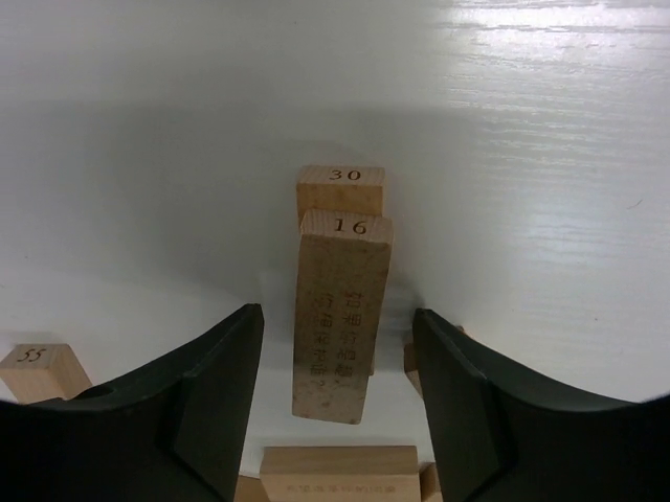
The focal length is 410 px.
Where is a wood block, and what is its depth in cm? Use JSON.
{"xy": [345, 246], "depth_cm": 10.8}
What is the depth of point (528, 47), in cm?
10.2
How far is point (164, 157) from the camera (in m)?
0.126
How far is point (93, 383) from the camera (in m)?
0.188
